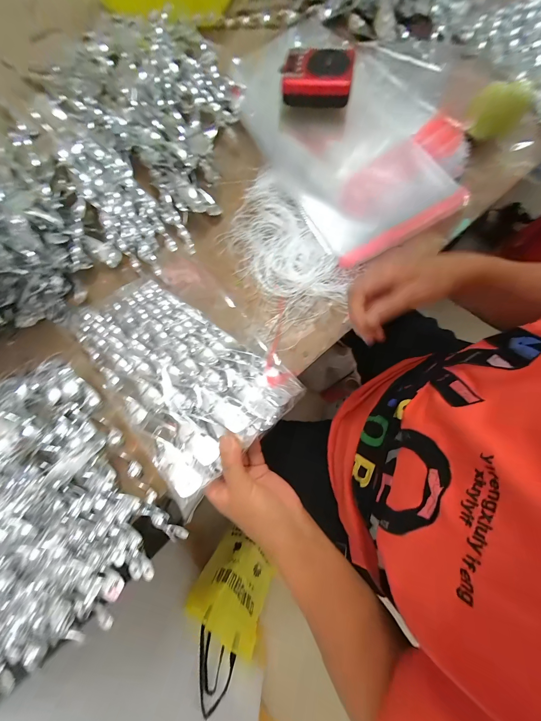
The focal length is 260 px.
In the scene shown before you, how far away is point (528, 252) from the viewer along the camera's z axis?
84.1cm

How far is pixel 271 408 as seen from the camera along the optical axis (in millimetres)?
295

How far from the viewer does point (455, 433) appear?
0.231m

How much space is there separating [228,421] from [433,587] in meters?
0.213

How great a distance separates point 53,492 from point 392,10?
0.986 m

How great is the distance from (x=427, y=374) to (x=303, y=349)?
0.163 meters

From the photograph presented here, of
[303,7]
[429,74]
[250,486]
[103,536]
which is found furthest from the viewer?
[303,7]

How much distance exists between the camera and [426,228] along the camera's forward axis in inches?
15.75

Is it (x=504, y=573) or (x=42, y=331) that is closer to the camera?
(x=504, y=573)

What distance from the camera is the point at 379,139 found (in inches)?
19.93

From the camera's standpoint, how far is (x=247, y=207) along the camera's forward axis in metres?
0.445

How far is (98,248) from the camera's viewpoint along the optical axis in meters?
0.407

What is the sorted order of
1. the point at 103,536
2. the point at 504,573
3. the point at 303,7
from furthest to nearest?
the point at 303,7 > the point at 103,536 > the point at 504,573

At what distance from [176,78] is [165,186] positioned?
0.709 ft

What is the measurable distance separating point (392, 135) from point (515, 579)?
0.657 metres

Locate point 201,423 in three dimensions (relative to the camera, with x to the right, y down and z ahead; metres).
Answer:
(-0.074, 0.067, 0.277)

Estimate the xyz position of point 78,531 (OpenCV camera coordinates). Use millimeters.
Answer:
(-229, 204, 309)

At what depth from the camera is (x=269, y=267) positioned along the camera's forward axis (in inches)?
15.98

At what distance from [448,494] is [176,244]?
18.26 inches

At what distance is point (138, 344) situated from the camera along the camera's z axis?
12.69 inches

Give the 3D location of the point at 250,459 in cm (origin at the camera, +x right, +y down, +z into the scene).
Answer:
(-2.4, 11.8, 31.1)

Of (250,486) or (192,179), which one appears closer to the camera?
(250,486)

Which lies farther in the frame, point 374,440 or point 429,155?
point 429,155
